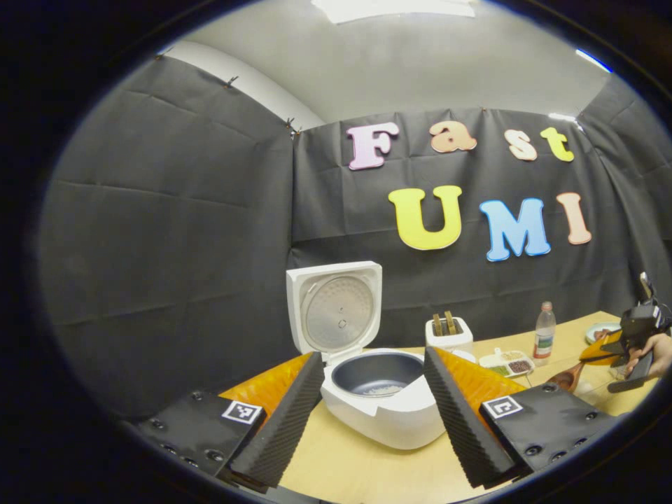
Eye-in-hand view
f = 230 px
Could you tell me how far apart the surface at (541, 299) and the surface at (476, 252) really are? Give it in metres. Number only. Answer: 0.453
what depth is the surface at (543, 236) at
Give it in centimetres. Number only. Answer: 71.6
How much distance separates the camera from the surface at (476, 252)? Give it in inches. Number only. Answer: 33.5
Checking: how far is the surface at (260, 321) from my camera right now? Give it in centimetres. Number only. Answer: 91.7
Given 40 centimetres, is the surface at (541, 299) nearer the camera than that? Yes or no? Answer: No
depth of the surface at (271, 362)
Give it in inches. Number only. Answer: 35.3
